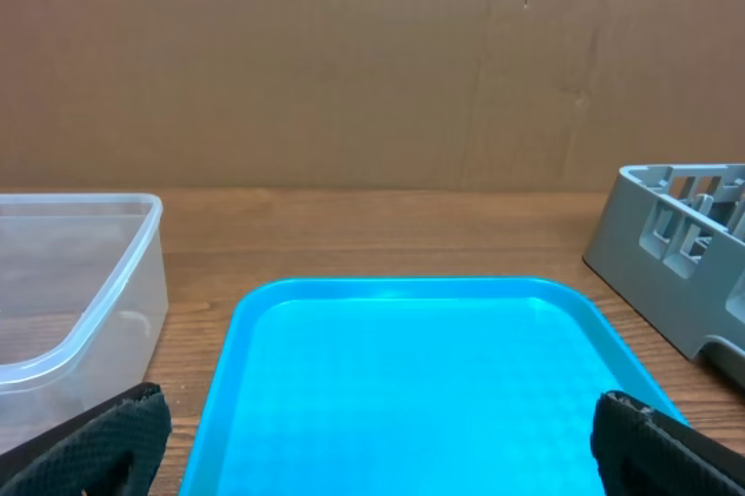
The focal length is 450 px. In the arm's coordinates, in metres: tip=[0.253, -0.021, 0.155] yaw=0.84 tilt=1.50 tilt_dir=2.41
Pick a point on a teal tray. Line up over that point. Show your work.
Teal tray: pixel (407, 386)
Where the gripper would land: below the image
Offset right in the image ≈ 0.028 m
Offset up in the image ≈ 0.158 m
Image right, in the arm's axes = (cos(yaw), sin(yaw)) = (cos(0.84), sin(0.84)) = (0.667, 0.745)
Image up, in the arm's axes = (-sin(yaw), cos(yaw)) = (-0.745, 0.667)
Move = offset right × image right + offset up × image up = 0.028 × (0.667, 0.745) + 0.158 × (-0.745, 0.667) = (-0.099, 0.126) m
Target = tip + move = (0.253, -0.021) + (-0.099, 0.126) = (0.154, 0.105) m
Length of the move = √((-0.099)² + 0.126²) = 0.160 m
Lined up before moving (within 0.02 m)? 0.160 ≥ 0.02, so no
